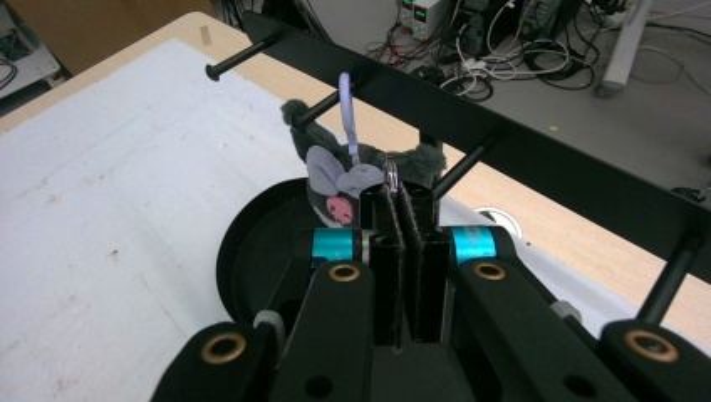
Distance of the rack peg located at x=324, y=106 from the lens? Answer in m. Tell me briefly. Roughly 0.16 metres from the viewpoint.
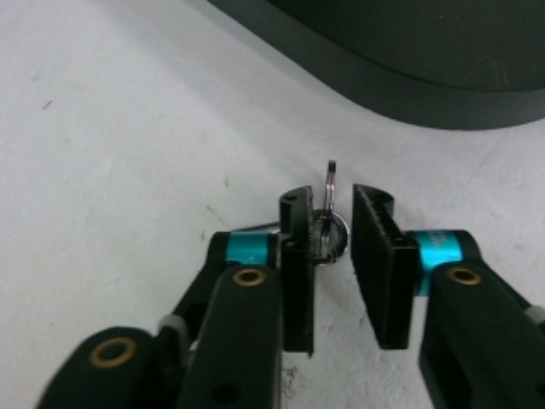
Distance of the spot at x=251, y=84 from the lens? Answer in m. Tell me briefly. Roughly 0.14 metres from the viewpoint.
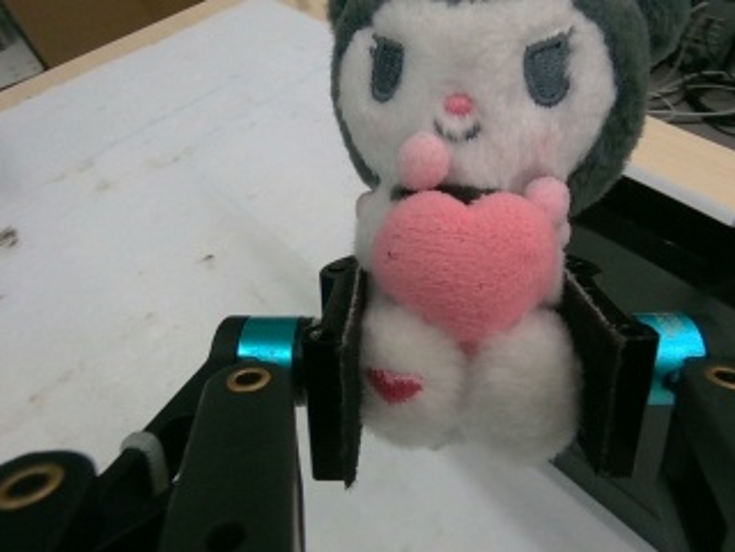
Distance of the spot at x=662, y=417 from the lens? Answer in m. Tell me briefly. Roughly 0.22 metres from the viewpoint.
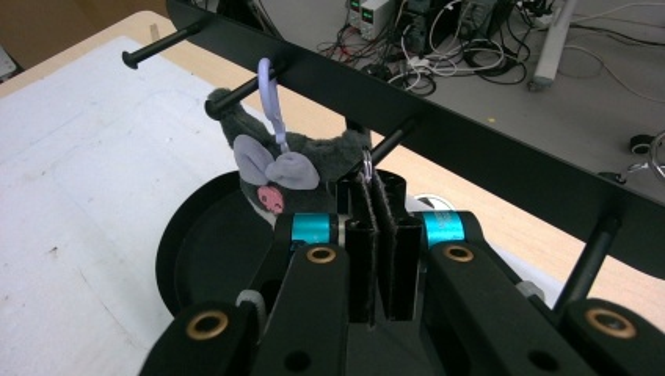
Distance of the spot at x=231, y=190 from the lens? Answer in m. Tell me briefly. Roughly 0.33 metres from the viewpoint.
